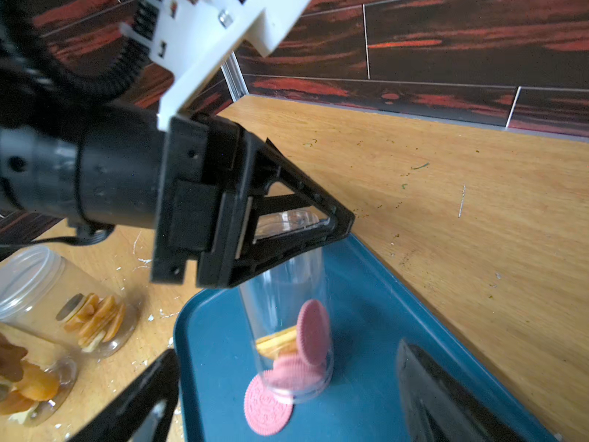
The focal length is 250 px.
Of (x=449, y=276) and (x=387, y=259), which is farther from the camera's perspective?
(x=387, y=259)

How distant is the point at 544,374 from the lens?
7.14 inches

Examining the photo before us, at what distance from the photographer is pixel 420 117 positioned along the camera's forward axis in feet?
1.413

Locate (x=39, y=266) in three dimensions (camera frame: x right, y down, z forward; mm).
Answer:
(-235, 39, 218)

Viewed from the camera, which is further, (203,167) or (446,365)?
(446,365)

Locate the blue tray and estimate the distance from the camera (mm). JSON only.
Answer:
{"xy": [366, 307], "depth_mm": 239}

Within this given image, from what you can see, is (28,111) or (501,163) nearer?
(28,111)

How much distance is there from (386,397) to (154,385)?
176mm

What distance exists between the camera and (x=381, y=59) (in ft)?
1.403

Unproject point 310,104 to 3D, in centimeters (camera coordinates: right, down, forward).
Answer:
(3.5, -25.2, 57.1)

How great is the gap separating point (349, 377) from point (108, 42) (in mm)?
763

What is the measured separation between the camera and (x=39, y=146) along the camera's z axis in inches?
3.55

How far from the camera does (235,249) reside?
0.356 feet

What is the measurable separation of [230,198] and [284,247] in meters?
0.041

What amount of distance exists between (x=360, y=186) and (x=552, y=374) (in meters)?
0.242

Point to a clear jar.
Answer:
(287,307)

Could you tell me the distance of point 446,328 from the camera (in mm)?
202

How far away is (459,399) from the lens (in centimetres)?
7.2

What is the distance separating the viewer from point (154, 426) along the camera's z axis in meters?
0.082
